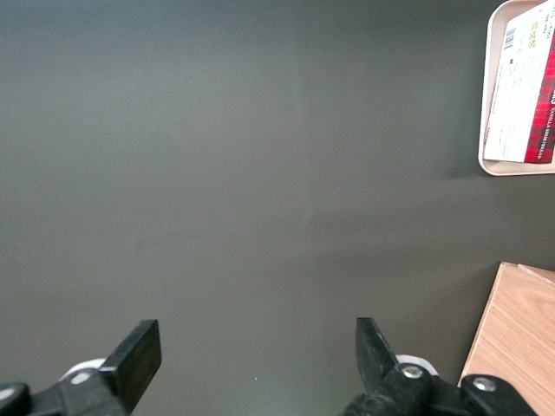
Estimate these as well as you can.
Which object lies further away from the lens, the wooden cabinet at (516, 347) or the red-and-white box at (525, 95)? Reply in plain English.
That would be the wooden cabinet.

Which object lies further away from the lens, pixel (226, 52) or pixel (16, 302)? Reply in plain English.
That would be pixel (16, 302).

Which object lies further away from the lens, pixel (156, 347) or pixel (198, 335)? Reply in plain English.
That would be pixel (198, 335).

So how far away from us is pixel (391, 163) in this picture? Report lengths in centimetres. Reply in plain English.
Roughly 54.1 cm from the viewpoint.

Depth reading at pixel (219, 162)? Report lengths in centimetres. Reply in plain English.
Looks like 54.8 cm.

Checking: how far is pixel (26, 240) from my camera right now? Report lengths in centimetres. Reply in plain English.
57.9 cm from the camera.

